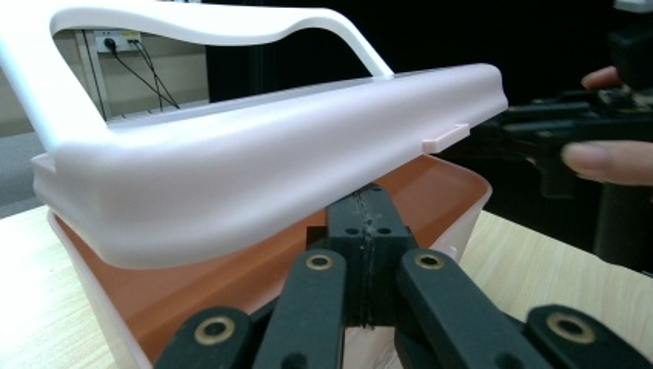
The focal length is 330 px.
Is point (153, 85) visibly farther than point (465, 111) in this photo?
Yes

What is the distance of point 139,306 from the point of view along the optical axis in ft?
0.756

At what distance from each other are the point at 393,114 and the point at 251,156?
6.0 cm

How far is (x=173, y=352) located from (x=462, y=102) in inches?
6.59

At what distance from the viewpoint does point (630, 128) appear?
0.168 m

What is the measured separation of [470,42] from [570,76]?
226 mm

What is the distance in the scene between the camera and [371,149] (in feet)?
0.344

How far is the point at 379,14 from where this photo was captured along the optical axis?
945mm

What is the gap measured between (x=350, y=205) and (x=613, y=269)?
0.397 m

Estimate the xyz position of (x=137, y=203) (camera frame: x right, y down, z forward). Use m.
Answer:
(-0.035, 0.004, 0.062)

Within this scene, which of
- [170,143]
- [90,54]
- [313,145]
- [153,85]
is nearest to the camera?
[170,143]

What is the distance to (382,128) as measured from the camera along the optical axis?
110mm

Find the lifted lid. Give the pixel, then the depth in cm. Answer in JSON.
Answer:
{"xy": [254, 176], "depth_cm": 7.4}

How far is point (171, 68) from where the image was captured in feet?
4.844

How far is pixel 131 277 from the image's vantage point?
21.8 centimetres

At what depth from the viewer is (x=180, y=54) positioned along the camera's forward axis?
4.869 feet

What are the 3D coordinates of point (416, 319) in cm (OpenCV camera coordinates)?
(1.8, 2.7, 6.6)

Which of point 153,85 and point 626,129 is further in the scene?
point 153,85
